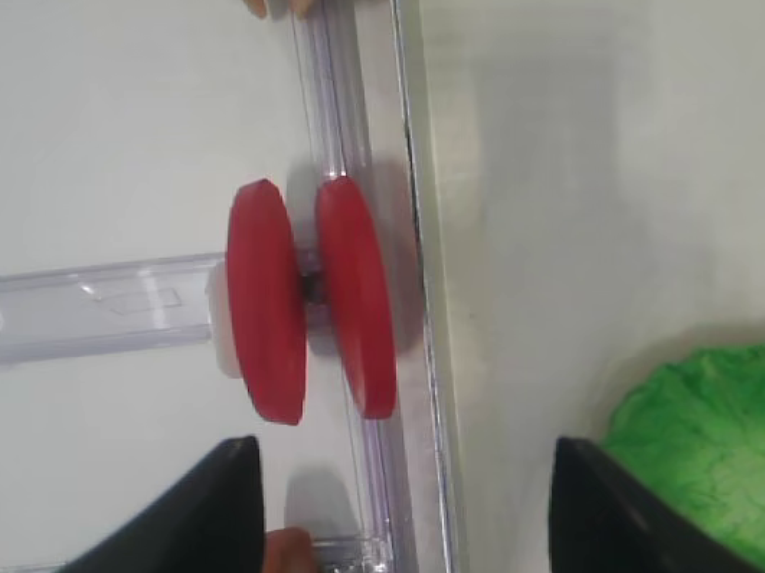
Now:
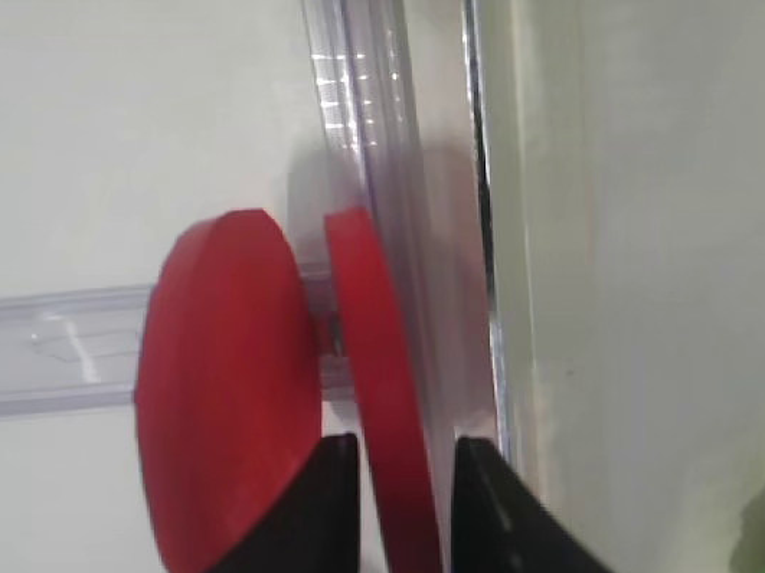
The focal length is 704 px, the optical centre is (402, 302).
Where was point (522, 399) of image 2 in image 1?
[440, 335]
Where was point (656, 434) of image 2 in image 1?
[528, 358]
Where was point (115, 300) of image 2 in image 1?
[162, 268]
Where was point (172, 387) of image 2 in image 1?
[244, 256]
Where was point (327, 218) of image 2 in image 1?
[322, 187]
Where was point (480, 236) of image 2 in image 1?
[410, 222]
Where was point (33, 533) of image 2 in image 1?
[76, 457]
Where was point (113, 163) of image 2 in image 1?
[170, 173]
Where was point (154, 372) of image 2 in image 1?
[235, 248]
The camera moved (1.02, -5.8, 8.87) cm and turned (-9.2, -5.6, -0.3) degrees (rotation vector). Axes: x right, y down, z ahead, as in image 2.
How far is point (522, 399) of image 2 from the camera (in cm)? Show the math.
In image 1: (440, 335)
Lens distortion: small
With the camera's turn undone = (440, 335) rotated by (9.2, 5.6, 0.3) degrees = (510, 222)
Disparity in y = 222 - 399 = -177 px
Pixels from centre = 222 - 302 = -80 px
Depth = (focal length * move down - pixels from centre * move ahead) / disparity = (704 * (-5.8) - (-80) * 8.87) / (-177) = (-4083.2 - (-709.6)) / (-177) = -3373.6 / (-177) = 19.1 cm
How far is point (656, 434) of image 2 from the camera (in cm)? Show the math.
In image 1: (528, 358)
Lens distortion: small
With the camera's turn undone = (528, 358) rotated by (9.2, 5.6, 0.3) degrees = (601, 245)
Disparity in y = 245 - 434 = -189 px
Pixels from centre = 245 - 302 = -57 px
Depth = (focal length * move down - pixels from centre * move ahead) / disparity = (704 * (-5.8) - (-57) * 8.87) / (-189) = (-4083.2 - (-505.59)) / (-189) = -3577.61 / (-189) = 18.9 cm
